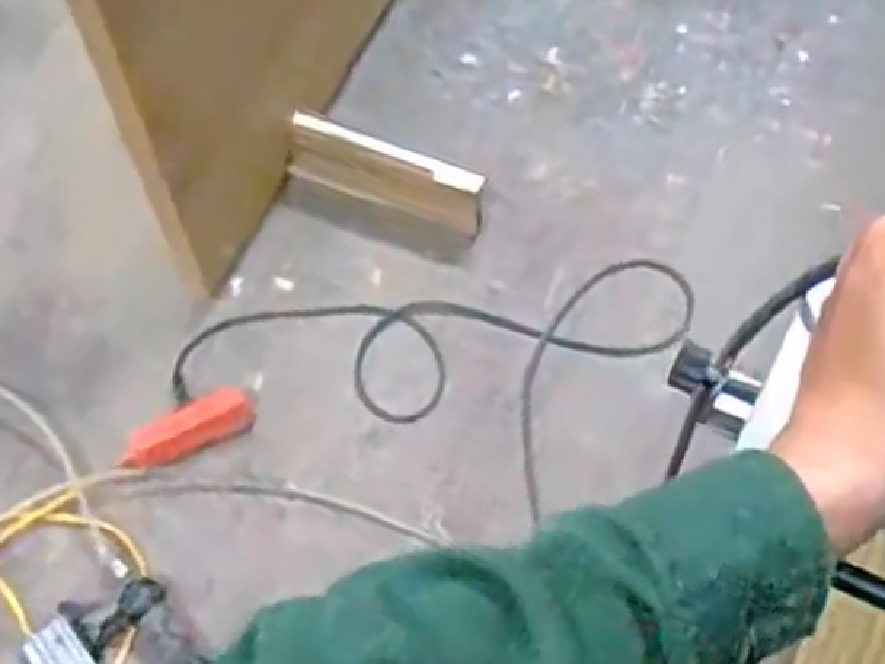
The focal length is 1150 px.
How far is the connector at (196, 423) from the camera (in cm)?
147.8
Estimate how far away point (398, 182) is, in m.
1.554
